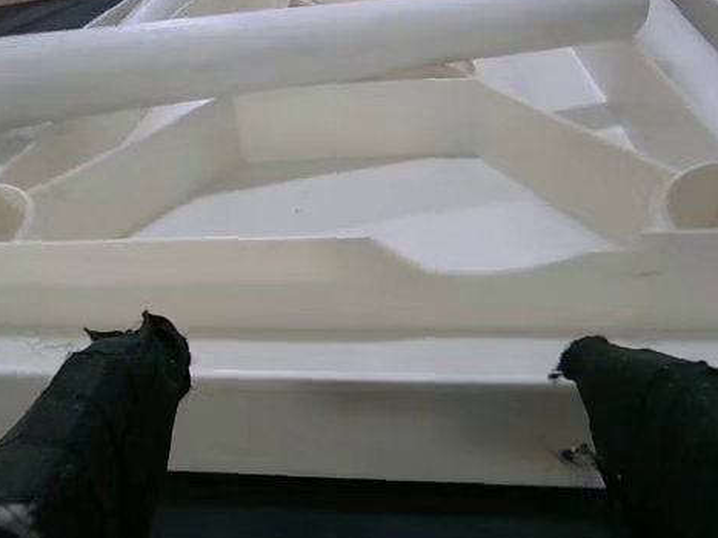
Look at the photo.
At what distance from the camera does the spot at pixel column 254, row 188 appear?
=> 0.255m.
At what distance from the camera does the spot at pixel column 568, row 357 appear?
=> 0.107m.
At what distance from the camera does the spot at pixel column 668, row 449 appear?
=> 0.077m.
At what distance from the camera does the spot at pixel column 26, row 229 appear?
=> 0.195m.
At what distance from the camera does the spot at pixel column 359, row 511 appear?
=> 0.143m.
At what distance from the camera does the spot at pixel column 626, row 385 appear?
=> 0.087m.
